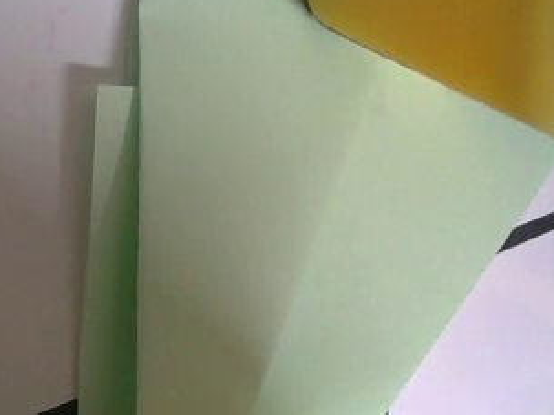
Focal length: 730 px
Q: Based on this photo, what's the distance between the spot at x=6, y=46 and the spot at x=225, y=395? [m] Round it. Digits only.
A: 0.05
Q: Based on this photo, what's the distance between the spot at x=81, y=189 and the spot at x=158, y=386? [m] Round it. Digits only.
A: 0.03
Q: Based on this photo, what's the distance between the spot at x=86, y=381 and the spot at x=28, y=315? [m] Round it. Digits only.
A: 0.01
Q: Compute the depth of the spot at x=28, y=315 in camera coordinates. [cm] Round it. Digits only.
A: 8
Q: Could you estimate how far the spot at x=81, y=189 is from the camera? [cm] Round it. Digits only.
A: 8
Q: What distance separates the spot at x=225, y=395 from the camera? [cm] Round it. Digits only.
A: 10
